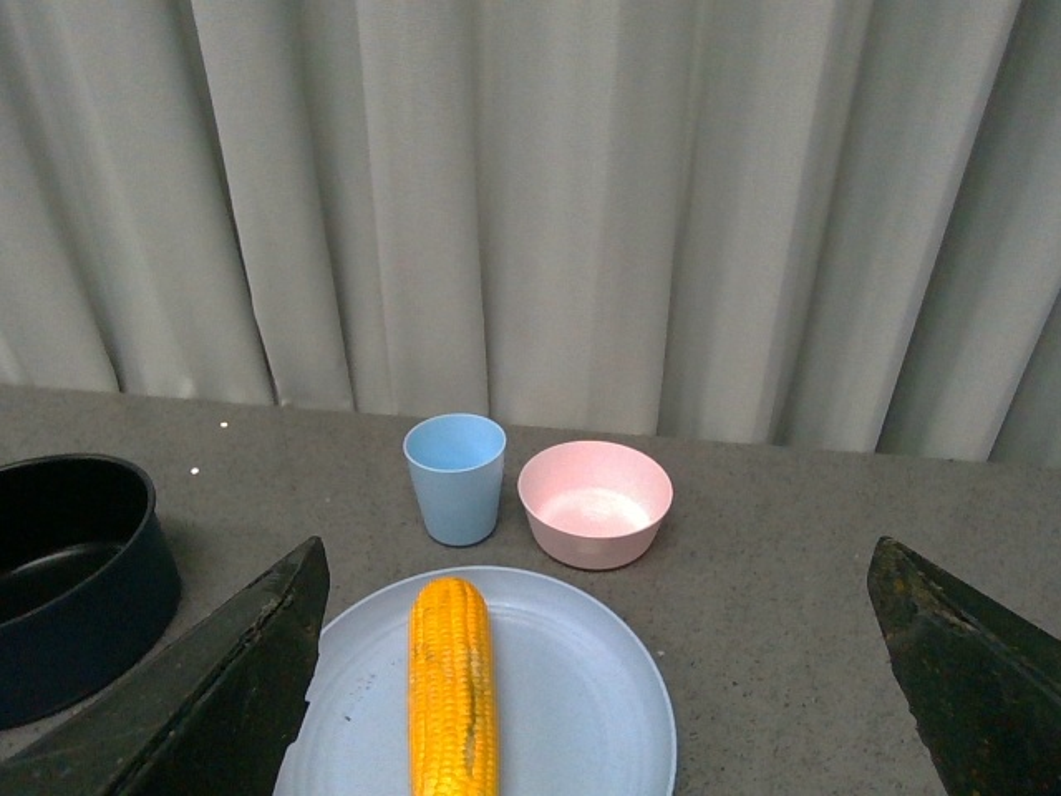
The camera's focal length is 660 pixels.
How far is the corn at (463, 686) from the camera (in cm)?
36.1
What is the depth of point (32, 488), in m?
0.473
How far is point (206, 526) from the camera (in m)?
0.539
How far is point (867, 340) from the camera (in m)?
0.595
